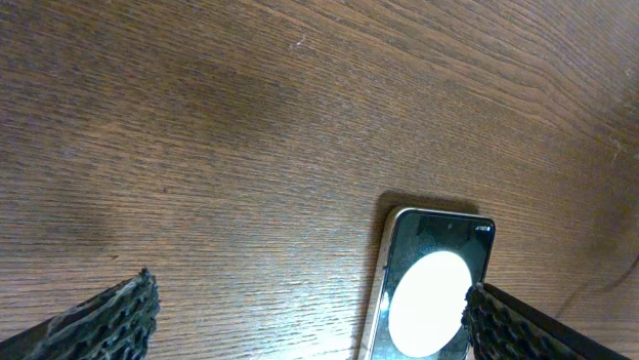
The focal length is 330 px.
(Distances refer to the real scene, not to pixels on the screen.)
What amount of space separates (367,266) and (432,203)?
1.89 inches

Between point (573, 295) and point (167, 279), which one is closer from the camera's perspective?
point (167, 279)

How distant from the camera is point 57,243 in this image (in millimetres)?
102

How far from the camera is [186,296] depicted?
0.399 ft

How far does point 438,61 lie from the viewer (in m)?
0.163

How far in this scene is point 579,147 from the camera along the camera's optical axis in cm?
22.8

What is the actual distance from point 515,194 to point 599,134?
9.8cm

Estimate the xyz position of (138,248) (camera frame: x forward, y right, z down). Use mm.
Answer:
(113, -62, 23)

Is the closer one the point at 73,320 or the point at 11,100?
the point at 73,320

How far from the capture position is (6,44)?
9.2 cm

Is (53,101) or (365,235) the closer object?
(53,101)

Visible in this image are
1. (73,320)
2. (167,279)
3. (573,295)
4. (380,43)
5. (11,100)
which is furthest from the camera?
(573,295)

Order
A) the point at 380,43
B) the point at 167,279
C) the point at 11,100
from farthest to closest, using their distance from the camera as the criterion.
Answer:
the point at 380,43 > the point at 167,279 > the point at 11,100

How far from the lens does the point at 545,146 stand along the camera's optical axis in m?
0.210

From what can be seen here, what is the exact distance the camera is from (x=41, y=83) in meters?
0.096

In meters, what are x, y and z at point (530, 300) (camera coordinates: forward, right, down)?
(0.223, 0.143, 0.081)

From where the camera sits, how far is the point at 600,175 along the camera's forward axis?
0.803 feet

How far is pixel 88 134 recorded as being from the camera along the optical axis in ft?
0.337

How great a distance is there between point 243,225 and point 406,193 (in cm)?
8.0

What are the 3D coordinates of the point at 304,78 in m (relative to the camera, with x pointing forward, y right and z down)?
(0.133, -0.006, -0.040)

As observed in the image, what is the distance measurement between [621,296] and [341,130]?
1.017 feet

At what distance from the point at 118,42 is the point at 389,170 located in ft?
0.383

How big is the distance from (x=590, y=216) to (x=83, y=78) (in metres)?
0.315
